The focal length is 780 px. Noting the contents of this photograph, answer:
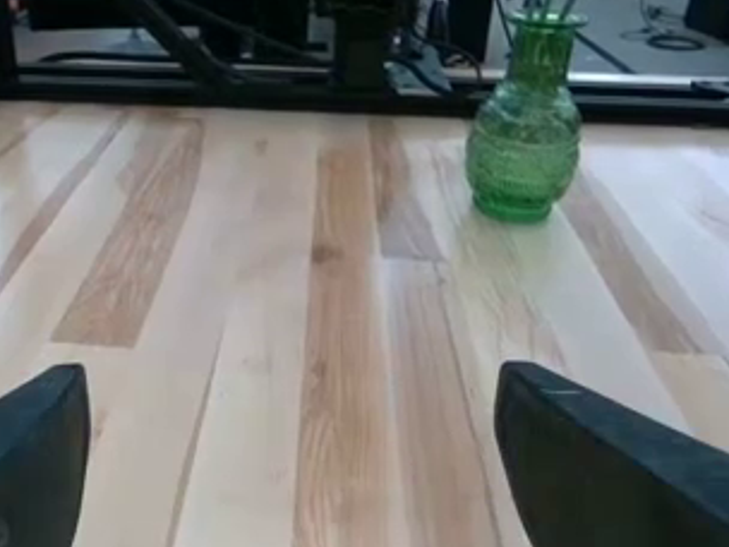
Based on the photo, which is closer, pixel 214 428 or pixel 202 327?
pixel 214 428

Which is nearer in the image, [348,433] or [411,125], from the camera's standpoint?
[348,433]

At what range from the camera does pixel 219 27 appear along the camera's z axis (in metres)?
1.025

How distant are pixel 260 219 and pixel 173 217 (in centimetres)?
6.1

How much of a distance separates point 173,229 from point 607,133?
0.429 m

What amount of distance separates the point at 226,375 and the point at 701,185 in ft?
1.440

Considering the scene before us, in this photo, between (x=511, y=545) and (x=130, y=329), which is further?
(x=130, y=329)

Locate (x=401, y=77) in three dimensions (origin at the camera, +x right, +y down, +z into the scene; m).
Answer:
(0.033, -0.195, 0.793)

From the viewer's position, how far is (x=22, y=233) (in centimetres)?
49.2

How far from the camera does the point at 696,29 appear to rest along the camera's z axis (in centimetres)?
573.3

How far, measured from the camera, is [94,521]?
0.947 feet

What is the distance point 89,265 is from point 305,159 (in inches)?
9.23

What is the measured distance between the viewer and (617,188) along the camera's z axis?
63.5 centimetres

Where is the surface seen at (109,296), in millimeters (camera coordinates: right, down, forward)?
(-148, 13, 433)

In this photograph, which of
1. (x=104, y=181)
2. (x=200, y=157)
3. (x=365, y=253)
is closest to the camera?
(x=365, y=253)

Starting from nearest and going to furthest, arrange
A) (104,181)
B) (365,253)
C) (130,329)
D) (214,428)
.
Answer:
(214,428)
(130,329)
(365,253)
(104,181)

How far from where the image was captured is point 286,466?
1.078 ft

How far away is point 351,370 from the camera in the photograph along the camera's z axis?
0.394m

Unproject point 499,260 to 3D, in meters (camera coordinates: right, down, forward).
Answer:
(0.082, -0.008, 0.515)

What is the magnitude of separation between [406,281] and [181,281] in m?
0.135

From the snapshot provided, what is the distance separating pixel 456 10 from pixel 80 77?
650 millimetres

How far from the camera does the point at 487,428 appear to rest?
367 millimetres

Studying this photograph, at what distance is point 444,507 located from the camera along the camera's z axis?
32.0 centimetres
